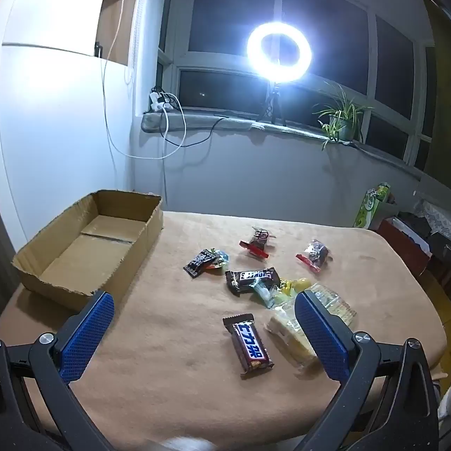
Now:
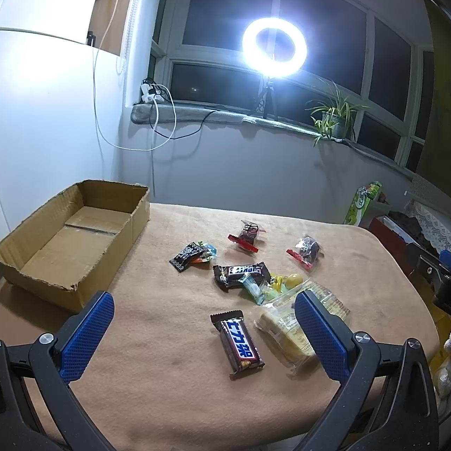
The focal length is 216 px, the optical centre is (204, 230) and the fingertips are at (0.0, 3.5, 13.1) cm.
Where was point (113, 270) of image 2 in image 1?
[129, 277]
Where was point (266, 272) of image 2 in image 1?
[276, 276]
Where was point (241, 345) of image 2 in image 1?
[251, 346]
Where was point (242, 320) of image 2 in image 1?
[253, 323]
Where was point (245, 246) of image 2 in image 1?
[256, 252]
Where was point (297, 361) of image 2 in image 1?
[305, 361]
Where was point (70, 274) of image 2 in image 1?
[88, 281]
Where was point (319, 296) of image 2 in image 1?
[326, 298]
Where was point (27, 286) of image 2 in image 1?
[46, 292]
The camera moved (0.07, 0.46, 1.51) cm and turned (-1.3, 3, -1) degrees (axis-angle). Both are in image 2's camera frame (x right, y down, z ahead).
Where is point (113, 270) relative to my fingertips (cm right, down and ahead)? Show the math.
Match in image 1: (129, 277)
Lens distortion: small
Corrected for the turn = (129, 277) rotated by (1.3, -3, 1) degrees = (116, 271)
Shift in x = 116 − 113 = 3 px, too small to triangulate
Estimated depth ≈ 26.5 cm
Right of the camera ≈ -12.2 cm
Down from the camera ≈ 5.4 cm
Offset = (right, down, depth) − fingertips = (-12.2, 5.4, 26.5) − (0.0, 3.5, 13.1) = (-12.2, 1.9, 13.4) cm
Would closing now pinch that exact spot? no
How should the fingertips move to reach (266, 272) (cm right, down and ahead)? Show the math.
Match in image 1: (276, 276)
Lens distortion: small
Corrected for the turn = (276, 276) rotated by (1.3, -3, 1) degrees = (263, 271)
Shift in x = 263 − 266 = -3 px, too small to triangulate
Estimated depth ≈ 31.2 cm
Right of the camera ≈ 9.3 cm
Down from the camera ≈ 6.4 cm
Offset = (right, down, depth) − fingertips = (9.3, 6.4, 31.2) − (0.0, 3.5, 13.1) = (9.3, 2.9, 18.1) cm
Would closing now pinch that exact spot? no
